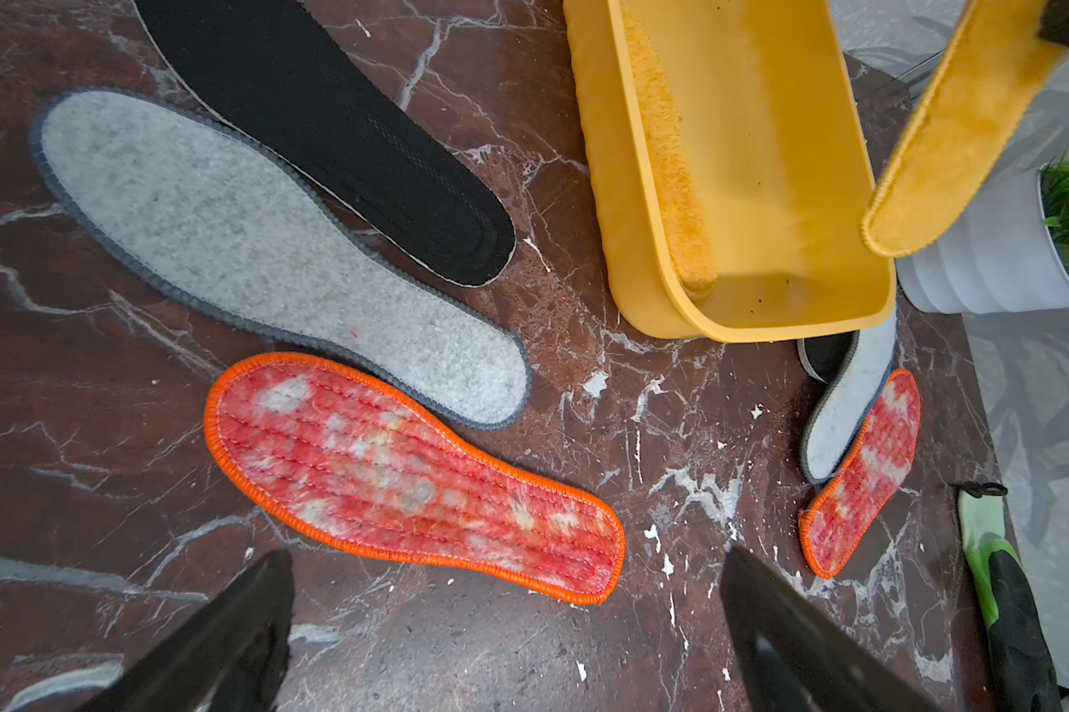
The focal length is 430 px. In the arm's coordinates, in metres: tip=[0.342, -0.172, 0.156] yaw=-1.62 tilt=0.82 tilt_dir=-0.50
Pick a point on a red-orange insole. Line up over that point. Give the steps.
Red-orange insole: at (412, 479)
Spot straight below the gripper: (396, 501)
Offset right in the image ≈ 0.008 m
Offset up in the image ≈ 0.009 m
Image right, in the arm's axes = (cos(yaw), sin(yaw)) = (cos(-1.62), sin(-1.62)) = (-0.049, -0.999)
Image up, in the arm's axes = (-sin(yaw), cos(yaw)) = (0.999, -0.049)
Move = offset right × image right + offset up × image up = 0.008 × (-0.049, -0.999) + 0.009 × (0.999, -0.049) = (0.009, -0.008) m
New position = tip + move = (0.342, -0.172) + (0.009, -0.008) = (0.351, -0.180) m
Distance to move = √(0.009² + (-0.008)²) = 0.012 m
Already lined up (within 0.02 m)? 0.012 < 0.02, so yes
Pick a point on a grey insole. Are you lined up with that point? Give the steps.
Grey insole: at (273, 256)
Spot straight below the gripper: (396, 501)
Offset right in the image ≈ -0.068 m
Offset up in the image ≈ 0.112 m
Image right, in the arm's axes = (cos(yaw), sin(yaw)) = (cos(-1.62), sin(-1.62)) = (-0.049, -0.999)
Image up, in the arm's axes = (-sin(yaw), cos(yaw)) = (0.999, -0.049)
Move = offset right × image right + offset up × image up = -0.068 × (-0.049, -0.999) + 0.112 × (0.999, -0.049) = (0.115, 0.062) m
New position = tip + move = (0.342, -0.172) + (0.115, 0.062) = (0.457, -0.110) m
Distance to move = √(0.115² + 0.062²) = 0.131 m
Lined up (within 0.02 m)? 0.131 ≥ 0.02, so no
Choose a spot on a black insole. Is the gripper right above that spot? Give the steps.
Black insole: at (312, 111)
Spot straight below the gripper: (396, 501)
Offset right in the image ≈ -0.057 m
Offset up in the image ≈ 0.191 m
Image right, in the arm's axes = (cos(yaw), sin(yaw)) = (cos(-1.62), sin(-1.62)) = (-0.049, -0.999)
Image up, in the arm's axes = (-sin(yaw), cos(yaw)) = (0.999, -0.049)
Move = offset right × image right + offset up × image up = -0.057 × (-0.049, -0.999) + 0.191 × (0.999, -0.049) = (0.194, 0.048) m
New position = tip + move = (0.342, -0.172) + (0.194, 0.048) = (0.536, -0.124) m
Distance to move = √(0.194² + 0.048²) = 0.200 m
Lined up (within 0.02 m)? 0.200 ≥ 0.02, so no
